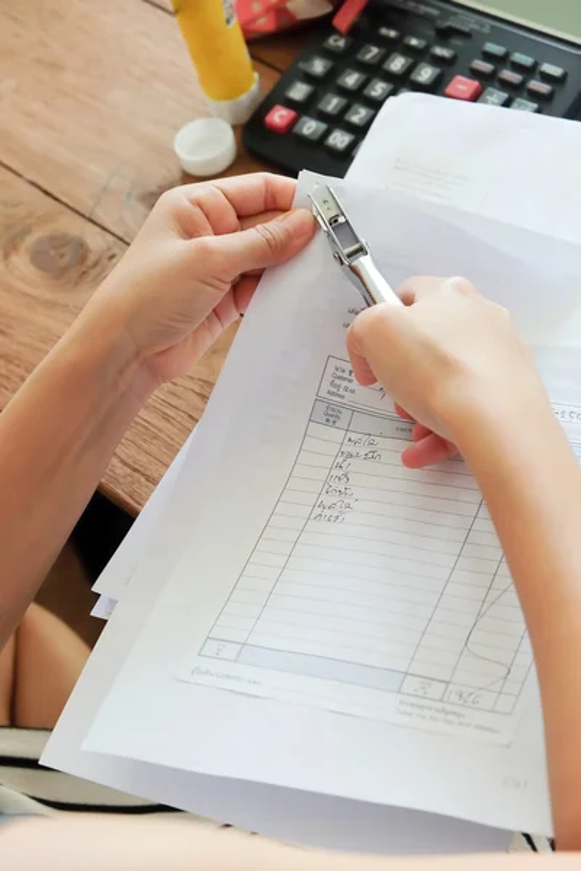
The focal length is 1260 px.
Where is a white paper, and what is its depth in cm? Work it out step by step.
Location: (225, 790)
Endpoints: (86, 672), (504, 847)
Size in pixels = sqrt((504 - 86)^2 + (847 - 672)^2) = 453 px
True size ≈ 18.8 cm
Distance = focal length * true size / size in pixels = 1260 * 18.8 / 453 = 52.3 cm
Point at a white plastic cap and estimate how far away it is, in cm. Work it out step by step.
Location: (205, 147)
Endpoints: (176, 154), (234, 140)
Size in pixels = sqrt((234 - 176)^2 + (154 - 140)^2) = 60 px
True size ≈ 3.4 cm
Distance = focal length * true size / size in pixels = 1260 * 3.4 / 60 = 71.4 cm
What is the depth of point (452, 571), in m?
0.532
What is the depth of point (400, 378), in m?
0.536
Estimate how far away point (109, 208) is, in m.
0.732
